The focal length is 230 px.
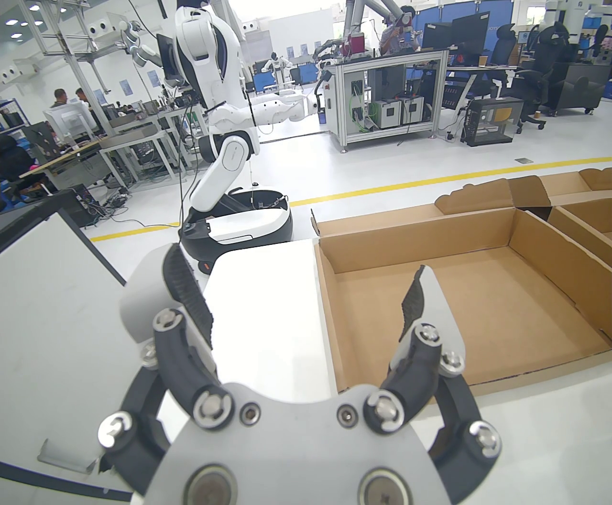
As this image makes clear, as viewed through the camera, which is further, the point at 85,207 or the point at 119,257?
the point at 85,207

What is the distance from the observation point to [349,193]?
2.084m

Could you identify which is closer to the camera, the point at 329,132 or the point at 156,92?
the point at 329,132

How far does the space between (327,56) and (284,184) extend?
2248 millimetres

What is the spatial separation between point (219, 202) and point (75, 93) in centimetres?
408.6

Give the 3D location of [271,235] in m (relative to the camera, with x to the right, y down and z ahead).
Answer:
(-0.160, -0.123, 1.364)

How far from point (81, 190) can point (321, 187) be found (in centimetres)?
282.7

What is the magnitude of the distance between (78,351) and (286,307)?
14.97 inches

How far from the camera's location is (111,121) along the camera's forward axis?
315.8 centimetres

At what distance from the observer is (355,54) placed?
2.484m

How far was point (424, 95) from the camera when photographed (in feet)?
9.108

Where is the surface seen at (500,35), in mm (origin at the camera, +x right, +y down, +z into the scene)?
(2803, -3050, 2747)

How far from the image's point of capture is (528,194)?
346mm

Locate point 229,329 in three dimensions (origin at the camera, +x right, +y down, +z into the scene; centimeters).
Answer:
(-10.3, 11.0, 34.0)

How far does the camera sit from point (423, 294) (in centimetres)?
10.2

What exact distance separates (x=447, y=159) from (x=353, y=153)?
1022mm

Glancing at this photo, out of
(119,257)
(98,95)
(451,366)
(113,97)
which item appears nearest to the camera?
(451,366)

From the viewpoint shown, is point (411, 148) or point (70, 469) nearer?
point (70, 469)

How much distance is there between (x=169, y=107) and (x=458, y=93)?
3.830m

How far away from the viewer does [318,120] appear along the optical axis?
159.37 inches

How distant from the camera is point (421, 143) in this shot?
8.776 ft

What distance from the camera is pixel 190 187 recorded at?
2.852 metres

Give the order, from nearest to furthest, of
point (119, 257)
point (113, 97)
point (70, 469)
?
point (70, 469), point (119, 257), point (113, 97)
